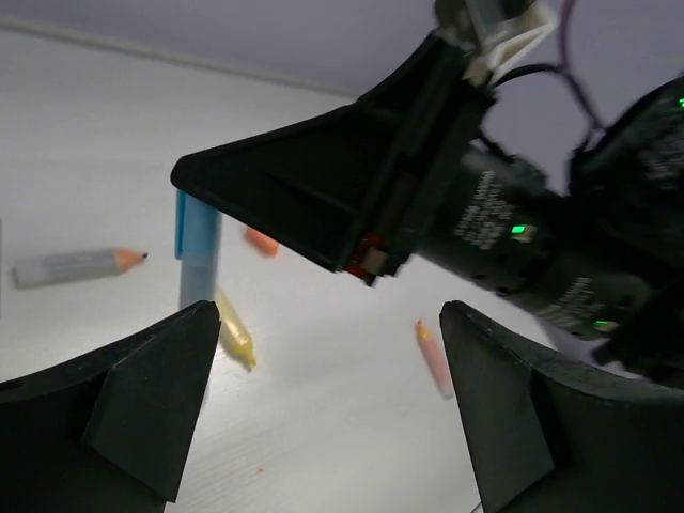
Question: Looking at the image, is the pink marker @ (429, 344) situated on the gripper's left or right?
Answer: right

Question: Relative to the gripper, how far over to the left or right is the yellow marker @ (236, 339)? In cm, please.
Answer: 10 centimeters left

Question: Measure how far the light blue marker @ (198, 219) is from the gripper's fingertips. In cm, please.
Answer: 7 centimeters

Question: Please report the distance between the lens and the pink marker @ (429, 344). In cm, please.
Answer: 55 centimeters

